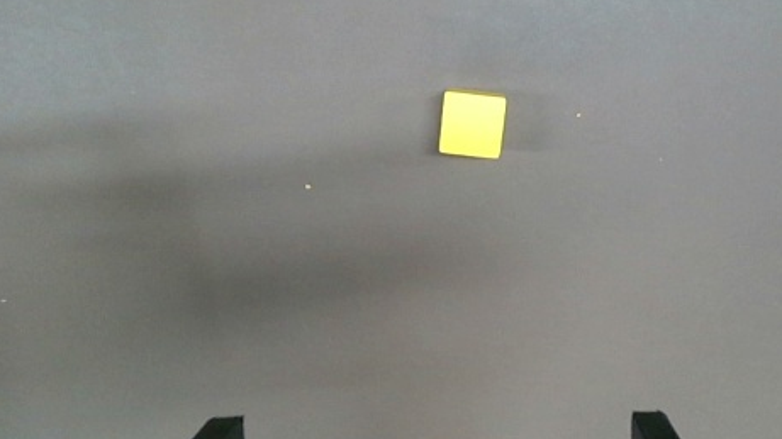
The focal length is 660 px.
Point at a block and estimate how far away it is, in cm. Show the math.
Pixel: (474, 124)
Endpoints: (438, 121), (504, 127)
Size in pixels = sqrt((504 - 438)**2 + (127 - 121)**2) = 66 px
Actual size ~ 5.2 cm
Depth = focal length * actual size / size in pixels = 660 * 5.2 / 66 = 52.0 cm
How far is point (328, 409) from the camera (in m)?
0.629
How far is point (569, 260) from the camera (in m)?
0.593
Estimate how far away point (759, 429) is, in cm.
62.5
